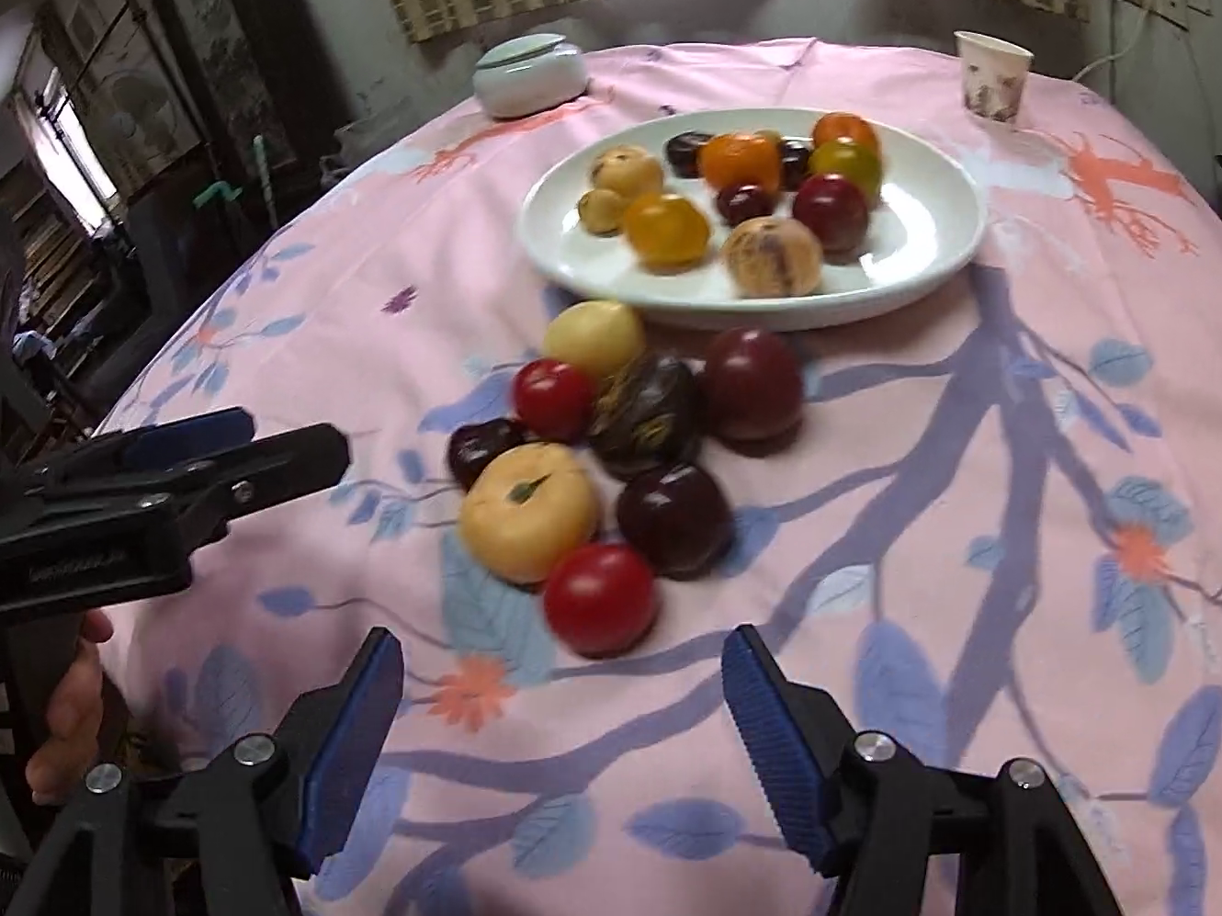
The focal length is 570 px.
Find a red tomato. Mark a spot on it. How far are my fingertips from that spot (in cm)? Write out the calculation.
Where the fingertips would meet: at (571, 647), depth ≈ 12.9 cm
Red tomato: at (601, 602), depth ≈ 14.8 cm
Forward = object depth - fingertip depth = 14.8 - 12.9 = 1.9 cm
Right of the fingertips ≈ 0.8 cm
Down from the fingertips ≈ -0.7 cm
Distance = √(forward² + right² + down²) = √(1.9² + 0.8² + (-0.7)²) = 2.2 cm
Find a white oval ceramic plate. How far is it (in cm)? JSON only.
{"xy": [928, 228], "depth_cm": 22.9}
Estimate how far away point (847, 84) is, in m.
0.409
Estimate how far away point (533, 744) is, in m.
0.145
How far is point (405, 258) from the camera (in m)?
0.371
